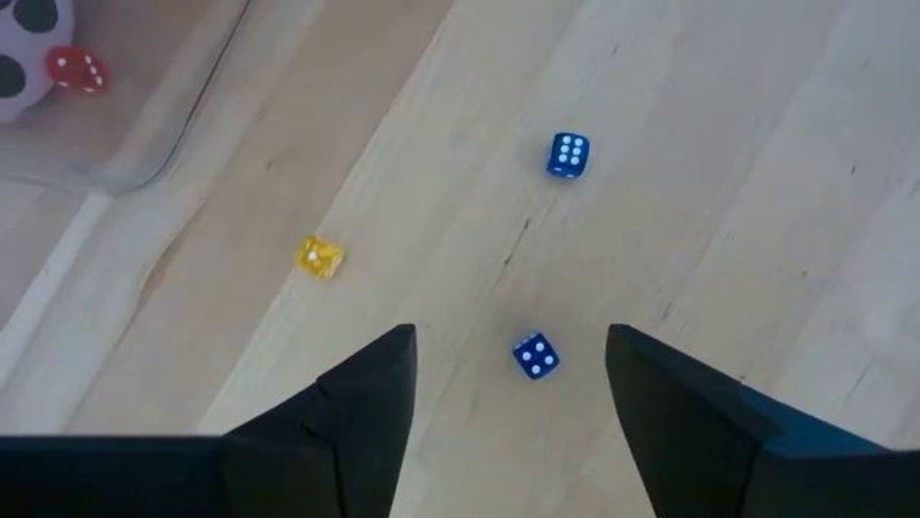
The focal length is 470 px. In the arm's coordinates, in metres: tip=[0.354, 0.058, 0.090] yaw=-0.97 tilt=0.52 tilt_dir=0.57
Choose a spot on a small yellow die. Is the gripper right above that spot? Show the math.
Small yellow die: at (319, 258)
Where the gripper would land: (487, 344)
Offset right in the image ≈ -0.067 m
Offset up in the image ≈ 0.034 m
Image right, in the arm's axes = (cos(yaw), sin(yaw)) = (cos(-0.97), sin(-0.97)) = (0.565, -0.825)
Image up, in the arm's axes = (-sin(yaw), cos(yaw)) = (0.825, 0.565)
Move = offset right * image right + offset up * image up = -0.067 * (0.565, -0.825) + 0.034 * (0.825, 0.565) = (-0.010, 0.074) m
Goal = tip + move = (0.354, 0.058) + (-0.010, 0.074) = (0.344, 0.132) m
Distance to move = sqrt((-0.010)^2 + 0.074^2) = 0.075 m
Lined up (within 0.02 m)? 0.075 >= 0.02, so no
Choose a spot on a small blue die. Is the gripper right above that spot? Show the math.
Small blue die: at (535, 357)
Where the gripper would land: (487, 344)
Offset right in the image ≈ 0.017 m
Offset up in the image ≈ -0.005 m
Image right, in the arm's axes = (cos(yaw), sin(yaw)) = (cos(-0.97), sin(-0.97)) = (0.565, -0.825)
Image up, in the arm's axes = (-sin(yaw), cos(yaw)) = (0.825, 0.565)
Move = offset right * image right + offset up * image up = 0.017 * (0.565, -0.825) + (-0.005) * (0.825, 0.565) = (0.005, -0.017) m
Goal = tip + move = (0.354, 0.058) + (0.005, -0.017) = (0.359, 0.041) m
Distance to move = sqrt(0.005^2 + (-0.017)^2) = 0.018 m
Lined up (within 0.02 m)? 0.018 < 0.02, so yes
